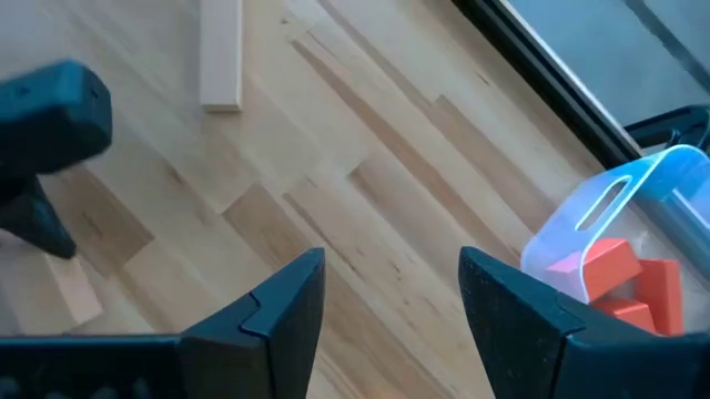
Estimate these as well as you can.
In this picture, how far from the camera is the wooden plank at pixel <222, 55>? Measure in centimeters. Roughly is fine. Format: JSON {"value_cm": 28}
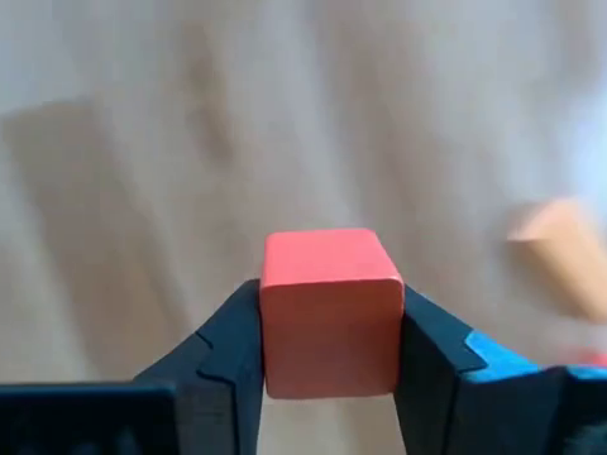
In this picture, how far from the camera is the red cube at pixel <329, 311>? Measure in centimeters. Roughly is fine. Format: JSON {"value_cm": 8}
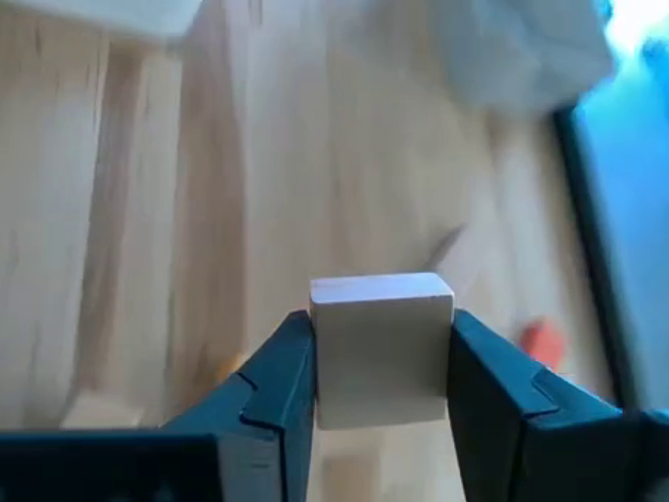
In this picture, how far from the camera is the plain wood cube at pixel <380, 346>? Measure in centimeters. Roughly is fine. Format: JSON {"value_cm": 10}
